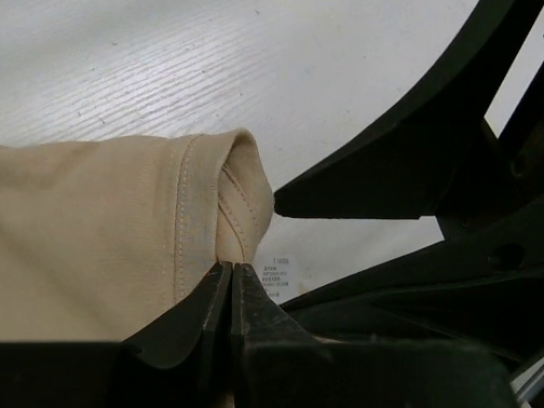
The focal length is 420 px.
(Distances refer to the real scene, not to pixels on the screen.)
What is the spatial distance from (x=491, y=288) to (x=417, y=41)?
280 millimetres

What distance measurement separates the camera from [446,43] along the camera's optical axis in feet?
1.17

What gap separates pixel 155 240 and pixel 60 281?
0.05 meters

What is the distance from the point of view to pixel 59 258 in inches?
6.64

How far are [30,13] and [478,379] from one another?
291 millimetres

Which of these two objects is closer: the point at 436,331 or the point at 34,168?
the point at 436,331

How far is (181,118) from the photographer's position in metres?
0.27

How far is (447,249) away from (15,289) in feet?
0.58

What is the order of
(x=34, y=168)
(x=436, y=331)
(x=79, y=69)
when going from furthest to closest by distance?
(x=79, y=69) > (x=34, y=168) > (x=436, y=331)

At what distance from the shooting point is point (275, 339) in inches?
3.11

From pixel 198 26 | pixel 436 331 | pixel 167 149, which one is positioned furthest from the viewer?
pixel 198 26

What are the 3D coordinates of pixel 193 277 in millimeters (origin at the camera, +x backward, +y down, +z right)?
(-151, 27, -28)

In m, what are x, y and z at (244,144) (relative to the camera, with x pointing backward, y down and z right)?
(-0.163, -0.023, -0.011)

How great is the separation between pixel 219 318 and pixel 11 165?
14.9 cm

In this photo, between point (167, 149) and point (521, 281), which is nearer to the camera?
point (521, 281)

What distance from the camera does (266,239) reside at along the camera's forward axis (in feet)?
0.91

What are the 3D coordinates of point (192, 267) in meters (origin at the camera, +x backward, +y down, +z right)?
(-0.151, 0.023, -0.029)

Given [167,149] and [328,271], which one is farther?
[328,271]

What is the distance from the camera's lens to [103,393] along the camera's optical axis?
3.4 centimetres

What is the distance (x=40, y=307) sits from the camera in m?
0.18

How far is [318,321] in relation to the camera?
0.475ft

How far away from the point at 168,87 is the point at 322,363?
259 millimetres

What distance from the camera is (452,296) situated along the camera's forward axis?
0.401 feet
